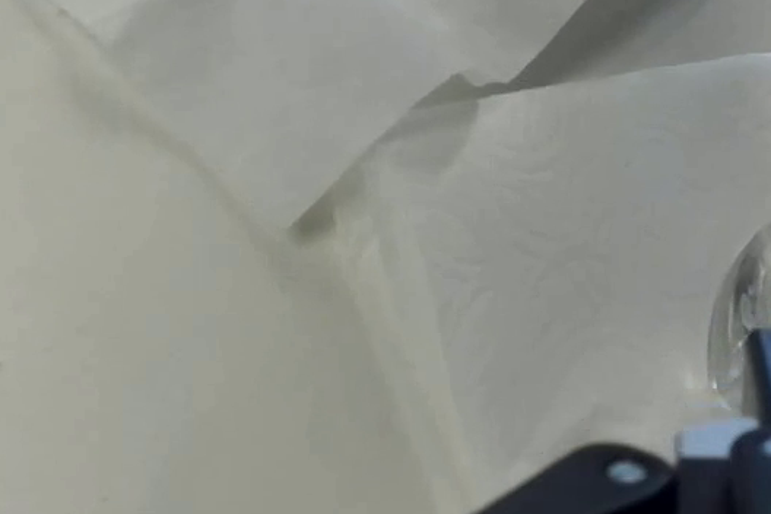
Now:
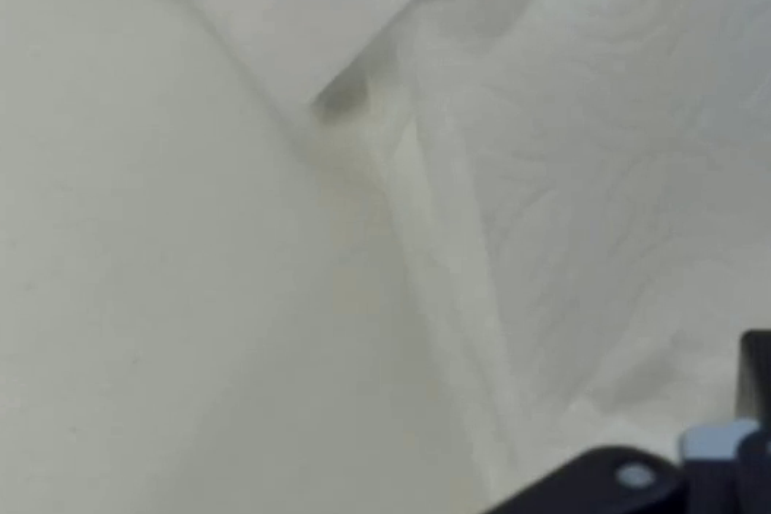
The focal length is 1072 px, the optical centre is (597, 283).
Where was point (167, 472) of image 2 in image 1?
out of view
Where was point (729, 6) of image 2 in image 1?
[616, 143]
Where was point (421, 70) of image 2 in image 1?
[383, 196]
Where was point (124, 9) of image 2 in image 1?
[135, 157]
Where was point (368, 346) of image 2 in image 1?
[345, 425]
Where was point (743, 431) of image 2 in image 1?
on the gripper
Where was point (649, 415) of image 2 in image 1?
hidden
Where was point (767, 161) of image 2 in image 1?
[656, 265]
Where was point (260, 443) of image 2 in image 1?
[261, 508]
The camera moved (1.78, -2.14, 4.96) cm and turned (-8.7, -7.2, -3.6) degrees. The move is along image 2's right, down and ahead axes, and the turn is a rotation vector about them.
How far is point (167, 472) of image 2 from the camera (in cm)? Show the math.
In image 1: out of view, so can't triangulate
Depth ≈ 19.7 cm
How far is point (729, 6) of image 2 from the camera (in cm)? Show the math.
In image 1: (616, 143)
Lens distortion: small
Without the rotation = (616, 143) rotated by (8.7, 7.2, 3.6) degrees = (769, -24)
Shift in x = 769 - 729 = 40 px
Pixels from centre = 769 - 597 = 172 px
Depth = (focal length · move right - pixels from centre · move ahead) / shift = (1072 · 1.78 - 172 · 4.96) / 40 = (1908.16 - 853.12) / 40 = 1055.04 / 40 = 26.4 cm
